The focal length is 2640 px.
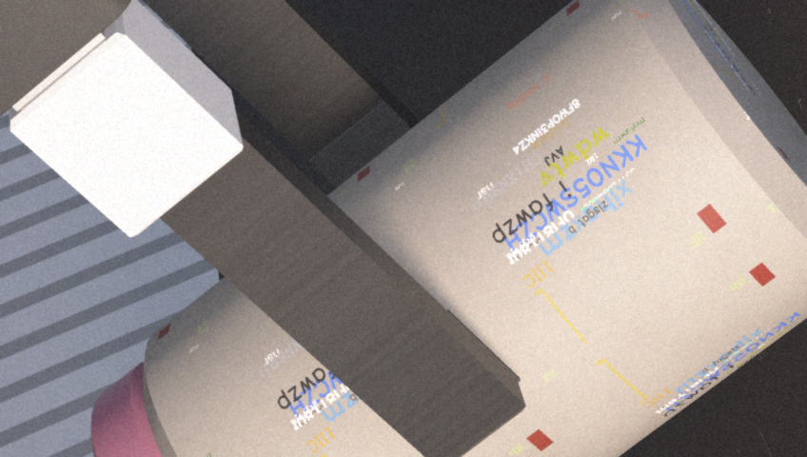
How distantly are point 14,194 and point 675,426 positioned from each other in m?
1.63

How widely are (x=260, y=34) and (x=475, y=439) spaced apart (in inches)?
4.14

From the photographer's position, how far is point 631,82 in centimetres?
50.4

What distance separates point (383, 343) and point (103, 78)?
0.271ft

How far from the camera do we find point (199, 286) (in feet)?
7.37

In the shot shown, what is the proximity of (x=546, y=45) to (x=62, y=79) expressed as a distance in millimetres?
121

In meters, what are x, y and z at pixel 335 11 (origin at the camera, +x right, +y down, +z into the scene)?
(-0.023, -0.072, 0.883)

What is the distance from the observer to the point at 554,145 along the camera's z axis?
508mm

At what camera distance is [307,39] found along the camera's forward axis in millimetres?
557

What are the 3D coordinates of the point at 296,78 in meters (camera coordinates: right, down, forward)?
(-0.023, -0.032, 0.562)

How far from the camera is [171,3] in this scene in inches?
21.55

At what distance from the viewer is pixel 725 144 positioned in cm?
49.7

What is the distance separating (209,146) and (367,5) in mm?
413

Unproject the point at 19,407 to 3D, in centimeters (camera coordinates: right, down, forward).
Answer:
(-31.3, 14.5, 215.1)

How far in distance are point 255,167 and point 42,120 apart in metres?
0.04

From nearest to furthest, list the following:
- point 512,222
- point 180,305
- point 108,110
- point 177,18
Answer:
point 108,110 → point 512,222 → point 177,18 → point 180,305

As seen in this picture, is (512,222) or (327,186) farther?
(327,186)

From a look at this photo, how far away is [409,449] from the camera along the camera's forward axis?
1.701ft

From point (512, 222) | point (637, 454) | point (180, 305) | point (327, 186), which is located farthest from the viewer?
point (180, 305)

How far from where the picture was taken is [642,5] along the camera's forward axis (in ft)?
1.68

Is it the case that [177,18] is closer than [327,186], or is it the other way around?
[177,18]

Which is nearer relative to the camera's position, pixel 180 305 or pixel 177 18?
pixel 177 18

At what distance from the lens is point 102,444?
21.49 inches
